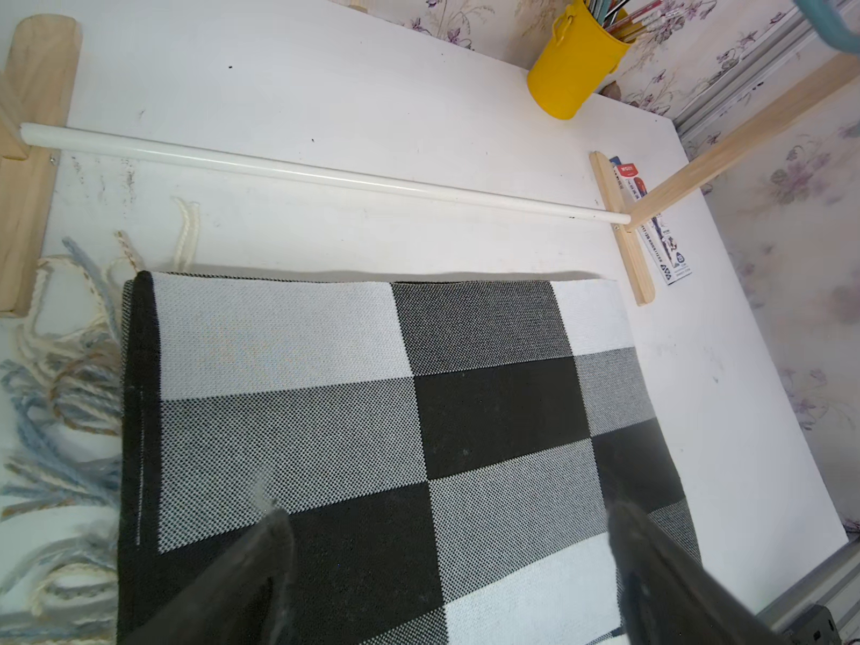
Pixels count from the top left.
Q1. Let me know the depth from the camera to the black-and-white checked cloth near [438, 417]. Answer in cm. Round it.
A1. Approximately 28 centimetres

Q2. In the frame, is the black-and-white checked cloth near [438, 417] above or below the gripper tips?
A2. Above

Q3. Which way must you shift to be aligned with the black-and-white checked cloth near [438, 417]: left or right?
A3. Left

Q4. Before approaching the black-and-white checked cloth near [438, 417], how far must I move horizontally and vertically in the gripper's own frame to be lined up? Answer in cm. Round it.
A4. Left: 1 centimetre, down: 10 centimetres

